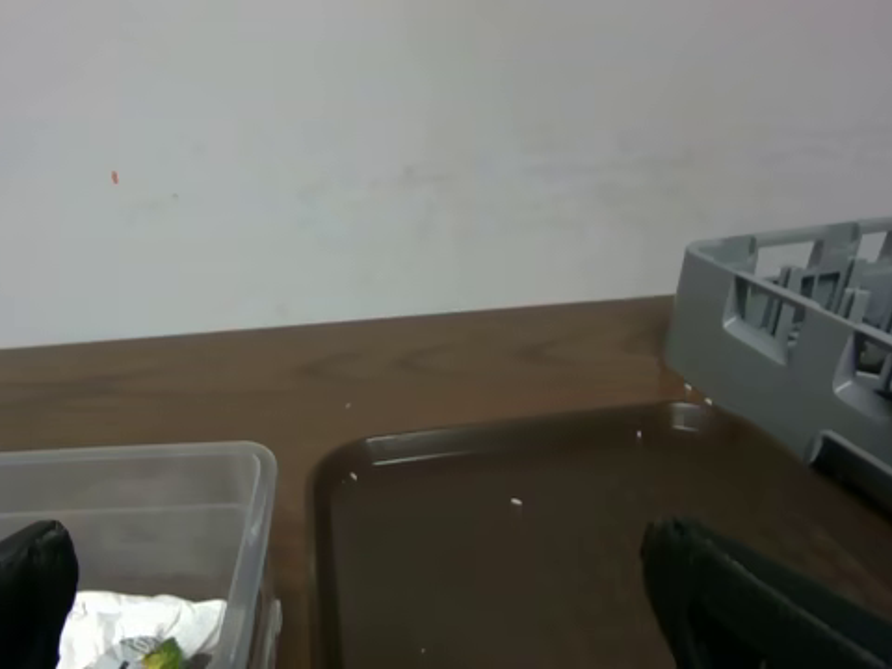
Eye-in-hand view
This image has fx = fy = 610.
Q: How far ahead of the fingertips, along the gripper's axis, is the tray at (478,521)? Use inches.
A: 7.9
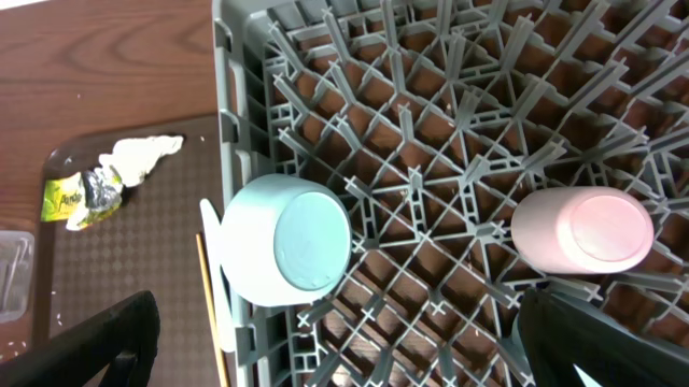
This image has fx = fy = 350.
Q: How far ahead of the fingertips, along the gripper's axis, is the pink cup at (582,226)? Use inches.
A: 5.1
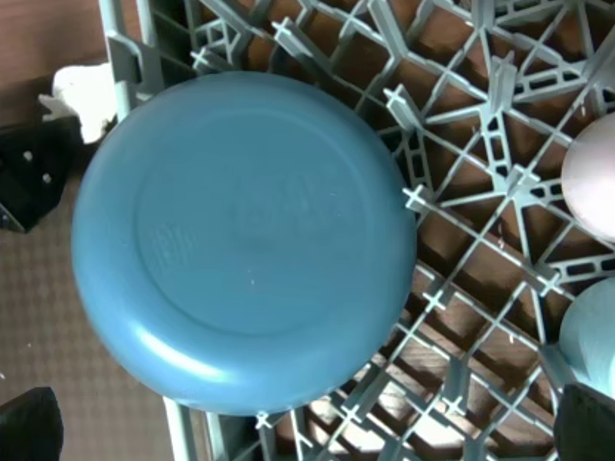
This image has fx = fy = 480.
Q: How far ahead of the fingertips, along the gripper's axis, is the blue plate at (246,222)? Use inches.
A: 6.1
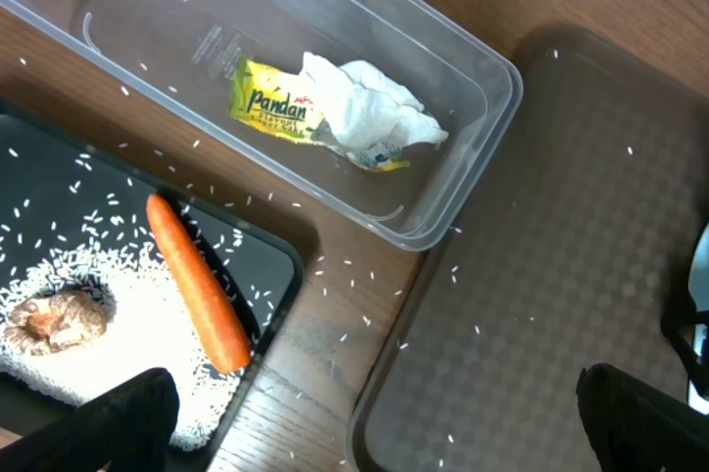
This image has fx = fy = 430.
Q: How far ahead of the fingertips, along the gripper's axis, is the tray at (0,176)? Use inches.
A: 8.9
